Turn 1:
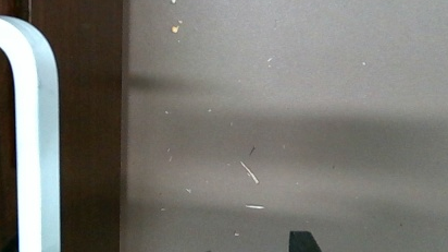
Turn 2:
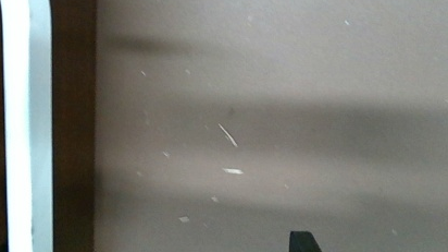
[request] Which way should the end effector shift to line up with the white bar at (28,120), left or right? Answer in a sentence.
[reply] In the photo, the white bar at (28,120) is found to the left of the gripper.
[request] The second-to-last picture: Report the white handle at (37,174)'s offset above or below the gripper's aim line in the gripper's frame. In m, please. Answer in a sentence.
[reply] Relative to where the jaws point in the wrist view, the white handle at (37,174) is 0.040 m up.
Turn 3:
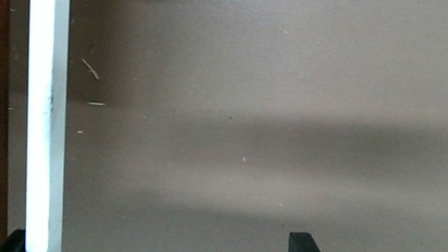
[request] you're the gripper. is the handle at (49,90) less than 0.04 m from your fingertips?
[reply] Nope
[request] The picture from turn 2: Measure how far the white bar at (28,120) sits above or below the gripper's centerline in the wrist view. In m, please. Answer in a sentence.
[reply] Relative to where the jaws point in the wrist view, the white bar at (28,120) is 0.056 m up.
